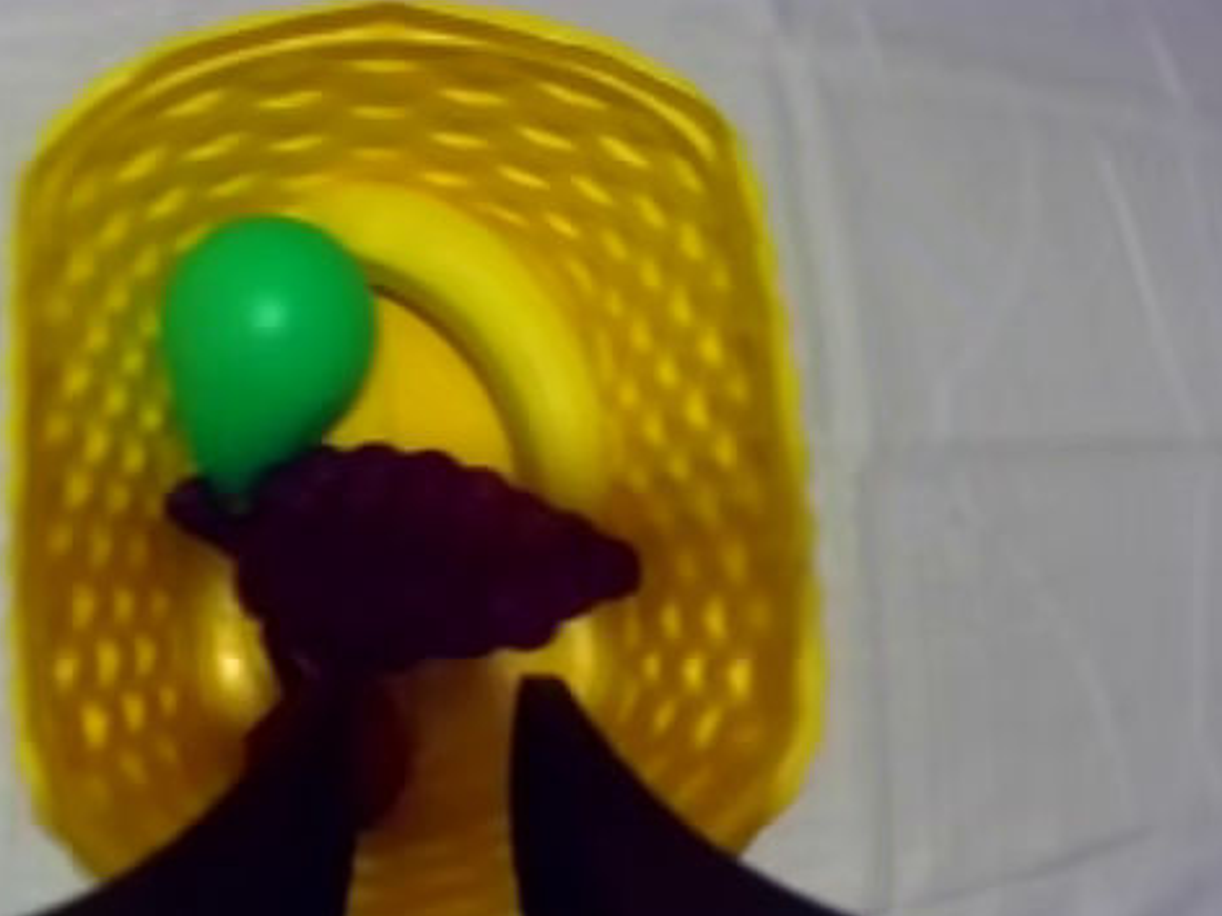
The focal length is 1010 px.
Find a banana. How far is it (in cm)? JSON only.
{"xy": [437, 260], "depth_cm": 29.0}
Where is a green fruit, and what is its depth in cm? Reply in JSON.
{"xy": [250, 317], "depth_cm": 23.8}
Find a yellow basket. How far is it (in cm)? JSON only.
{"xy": [486, 107], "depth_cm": 26.4}
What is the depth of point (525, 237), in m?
0.290
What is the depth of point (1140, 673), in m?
0.344
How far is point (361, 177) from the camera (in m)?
0.285
